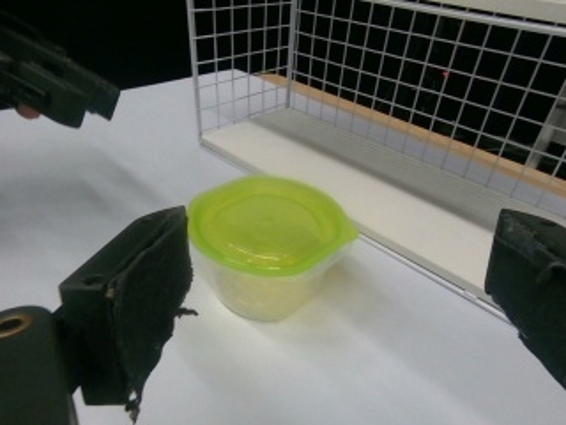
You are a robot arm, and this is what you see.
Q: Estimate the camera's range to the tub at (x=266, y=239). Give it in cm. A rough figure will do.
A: 25
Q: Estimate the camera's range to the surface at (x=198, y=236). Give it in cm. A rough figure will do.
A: 24
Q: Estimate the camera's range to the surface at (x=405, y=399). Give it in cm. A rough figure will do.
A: 22
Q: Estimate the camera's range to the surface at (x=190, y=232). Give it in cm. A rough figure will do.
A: 24
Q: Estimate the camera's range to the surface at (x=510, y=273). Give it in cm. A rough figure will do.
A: 8
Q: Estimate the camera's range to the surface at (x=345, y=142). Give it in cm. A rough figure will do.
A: 47
